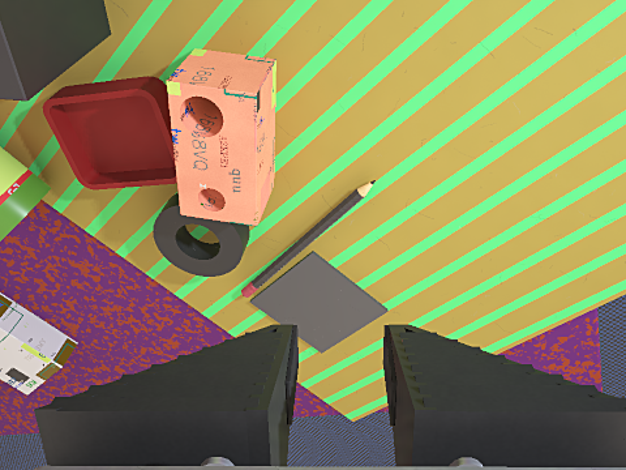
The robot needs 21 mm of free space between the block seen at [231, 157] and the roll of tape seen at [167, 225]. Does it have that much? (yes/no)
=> No
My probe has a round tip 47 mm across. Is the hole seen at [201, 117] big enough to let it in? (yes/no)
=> No
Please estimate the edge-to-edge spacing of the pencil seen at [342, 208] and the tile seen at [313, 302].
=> Around 5 mm
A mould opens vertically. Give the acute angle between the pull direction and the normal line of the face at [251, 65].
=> Around 90 deg
